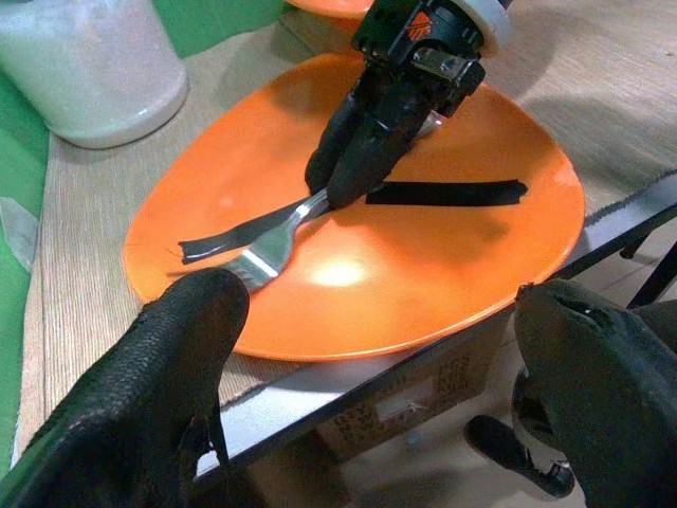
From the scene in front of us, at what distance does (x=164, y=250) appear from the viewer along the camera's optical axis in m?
0.230

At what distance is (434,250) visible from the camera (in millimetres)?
210

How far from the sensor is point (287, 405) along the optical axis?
18.9cm

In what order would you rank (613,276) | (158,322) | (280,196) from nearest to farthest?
(158,322), (280,196), (613,276)

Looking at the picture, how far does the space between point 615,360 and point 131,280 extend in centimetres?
20.6

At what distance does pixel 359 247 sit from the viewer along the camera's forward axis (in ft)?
0.730

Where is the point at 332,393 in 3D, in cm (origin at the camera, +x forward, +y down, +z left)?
(18.6, 6.0, 0.4)

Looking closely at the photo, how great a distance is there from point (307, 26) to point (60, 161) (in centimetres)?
22.8

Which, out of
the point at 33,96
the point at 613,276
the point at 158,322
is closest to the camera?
the point at 158,322

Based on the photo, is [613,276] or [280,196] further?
[613,276]

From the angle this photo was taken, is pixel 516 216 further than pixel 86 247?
No

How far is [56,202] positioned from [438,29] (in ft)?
0.855

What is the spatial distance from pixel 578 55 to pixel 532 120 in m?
0.097

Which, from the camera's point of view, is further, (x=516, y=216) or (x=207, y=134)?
(x=207, y=134)

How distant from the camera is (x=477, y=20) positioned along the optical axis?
0.178 m

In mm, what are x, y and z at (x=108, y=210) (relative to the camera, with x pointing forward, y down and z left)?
(275, -28, 149)

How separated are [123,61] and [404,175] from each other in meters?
0.205

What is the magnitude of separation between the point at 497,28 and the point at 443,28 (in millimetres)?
22

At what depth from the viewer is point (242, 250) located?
9.09 inches

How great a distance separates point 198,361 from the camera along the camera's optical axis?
75 mm

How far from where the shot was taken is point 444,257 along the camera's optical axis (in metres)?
0.205

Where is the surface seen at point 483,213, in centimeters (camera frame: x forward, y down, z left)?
(21.5, -2.0, -7.1)

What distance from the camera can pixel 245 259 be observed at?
21.7cm
